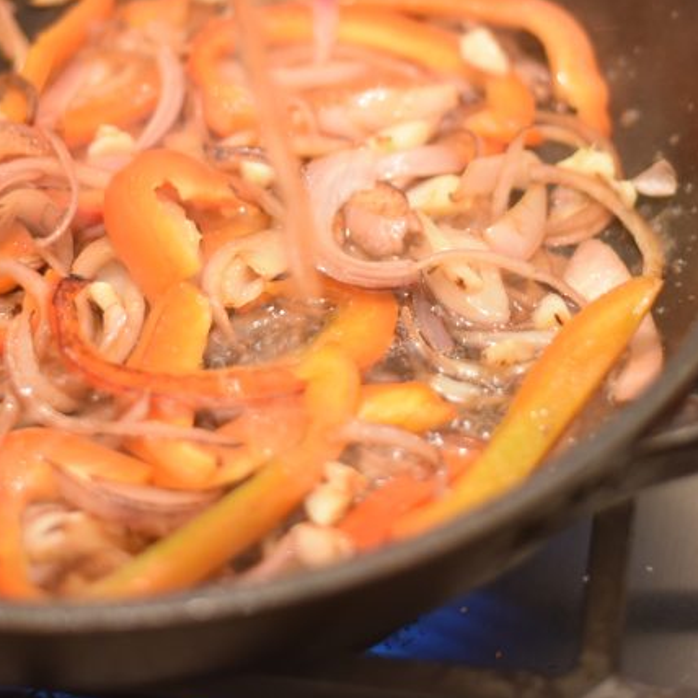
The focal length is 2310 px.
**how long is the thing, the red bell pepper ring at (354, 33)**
0.075 m or so.

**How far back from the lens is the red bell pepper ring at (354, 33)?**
I'd say 0.512 m.

